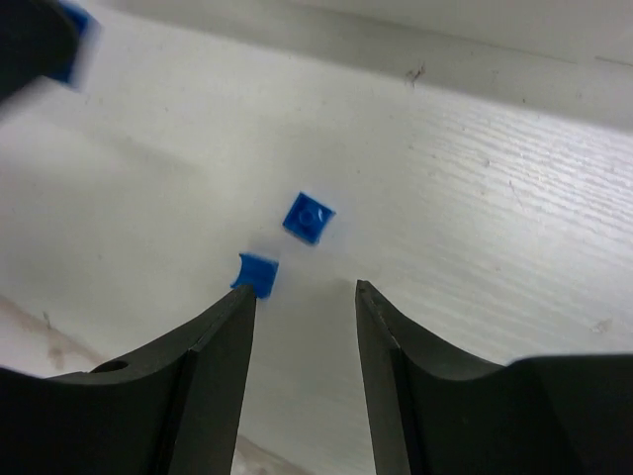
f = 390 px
Does a 3 cm opening suffice to grasp the blue brick seen at (307, 220) across its width? (yes/no)
Answer:
Yes
Need depth of the blue brick seen at (307, 220) from the camera. (in centimeters) Leave out the unit.
Answer:
16.1
